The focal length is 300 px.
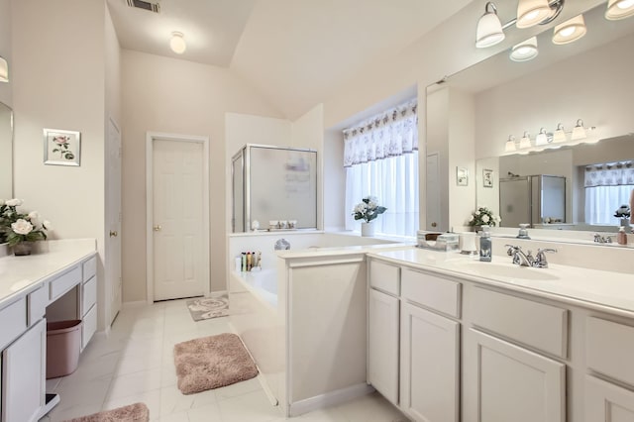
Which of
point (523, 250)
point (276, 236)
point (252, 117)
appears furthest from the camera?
point (252, 117)

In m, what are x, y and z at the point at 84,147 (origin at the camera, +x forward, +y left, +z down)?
(2.58, 2.02, -0.56)

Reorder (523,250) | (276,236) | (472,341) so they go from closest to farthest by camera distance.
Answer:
(472,341) → (523,250) → (276,236)

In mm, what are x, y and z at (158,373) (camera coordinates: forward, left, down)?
(2102, 1126, 1154)

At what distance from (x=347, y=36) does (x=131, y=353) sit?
3190 millimetres

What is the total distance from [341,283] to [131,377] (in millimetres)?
1628

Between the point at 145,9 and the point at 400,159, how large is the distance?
2.84 m

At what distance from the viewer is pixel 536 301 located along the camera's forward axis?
0.99 meters

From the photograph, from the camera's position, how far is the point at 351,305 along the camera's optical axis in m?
1.78

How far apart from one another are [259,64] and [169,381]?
335cm

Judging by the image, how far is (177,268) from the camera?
3.88 metres

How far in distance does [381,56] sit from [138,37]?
2717mm

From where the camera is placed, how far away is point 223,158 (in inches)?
159

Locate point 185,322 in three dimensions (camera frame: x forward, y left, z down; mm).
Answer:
(3096, 1369, 1162)

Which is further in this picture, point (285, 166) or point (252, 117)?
point (252, 117)

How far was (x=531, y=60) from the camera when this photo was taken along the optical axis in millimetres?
1595

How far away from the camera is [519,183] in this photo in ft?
5.59

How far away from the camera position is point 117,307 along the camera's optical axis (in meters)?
3.28

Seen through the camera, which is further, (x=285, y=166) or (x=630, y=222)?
(x=285, y=166)

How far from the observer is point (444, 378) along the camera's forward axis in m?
1.31

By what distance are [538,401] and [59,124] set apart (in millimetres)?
3550

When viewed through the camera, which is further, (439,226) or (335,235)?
(335,235)

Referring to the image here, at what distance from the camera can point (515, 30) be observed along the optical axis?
1.63 m
